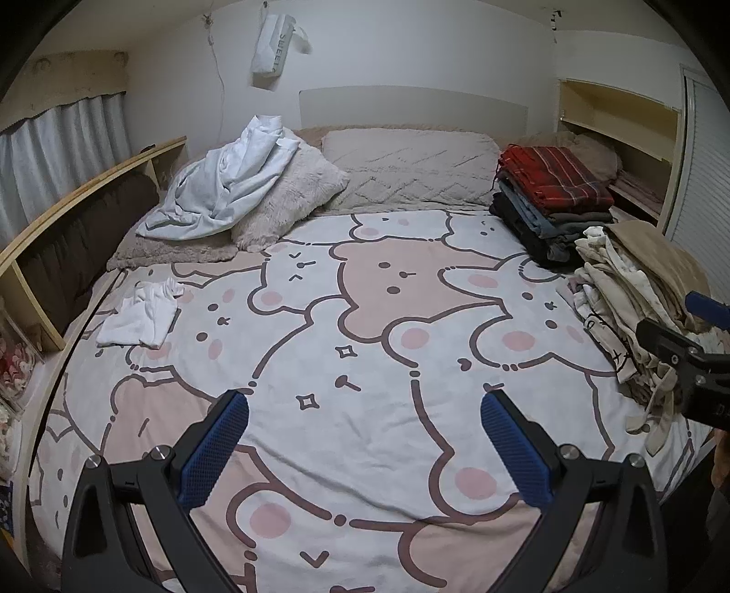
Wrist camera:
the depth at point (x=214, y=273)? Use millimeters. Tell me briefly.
597mm.

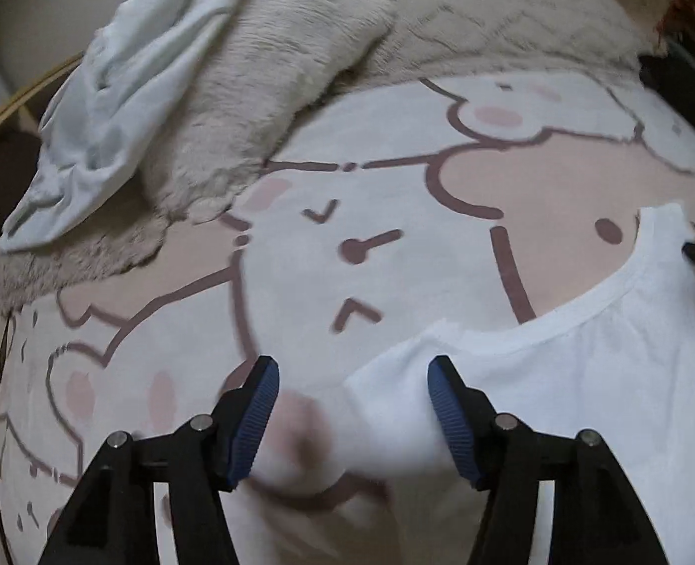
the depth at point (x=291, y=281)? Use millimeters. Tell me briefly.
196mm.

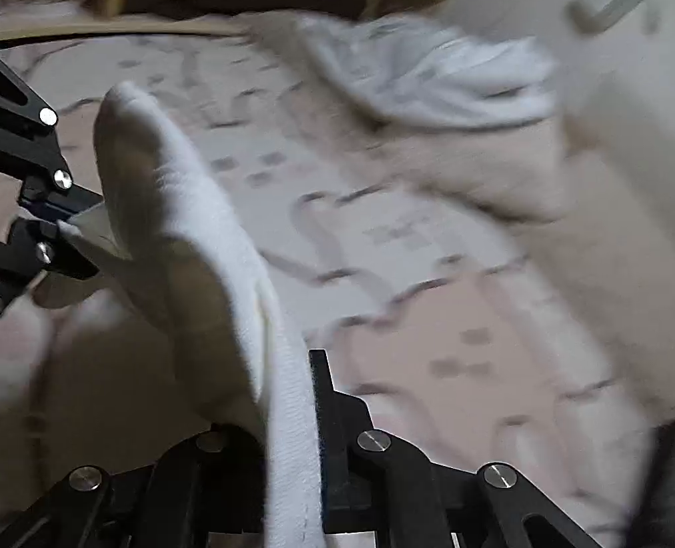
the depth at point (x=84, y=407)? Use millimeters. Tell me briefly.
246mm.

